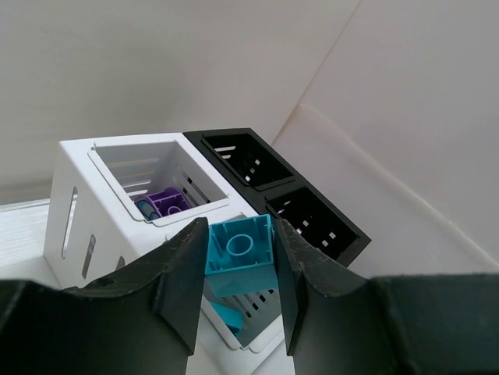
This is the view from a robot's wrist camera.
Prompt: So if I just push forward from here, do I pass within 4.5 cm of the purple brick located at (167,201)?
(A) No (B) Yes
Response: A

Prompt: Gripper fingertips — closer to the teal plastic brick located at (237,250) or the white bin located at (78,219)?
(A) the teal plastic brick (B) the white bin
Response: A

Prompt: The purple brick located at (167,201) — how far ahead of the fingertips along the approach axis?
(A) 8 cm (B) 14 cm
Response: A

